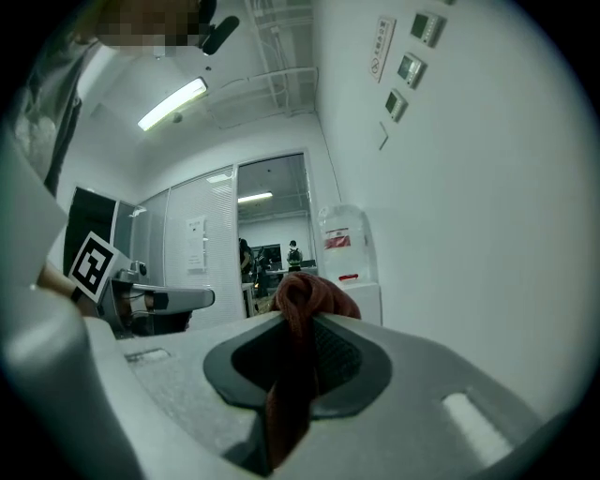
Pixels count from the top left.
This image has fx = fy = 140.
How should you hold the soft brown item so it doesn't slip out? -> Keep the jaws firmly closed on it.
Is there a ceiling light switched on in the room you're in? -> Yes, it's lit.
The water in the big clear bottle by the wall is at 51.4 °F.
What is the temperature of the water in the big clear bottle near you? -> The water in the bottle is at 51.4 °F.
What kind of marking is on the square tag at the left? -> It has a blocky black-and-white pattern like a fiducial marker.
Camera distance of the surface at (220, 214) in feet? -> 5.2ft
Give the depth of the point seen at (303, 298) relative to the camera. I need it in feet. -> 0.3ft
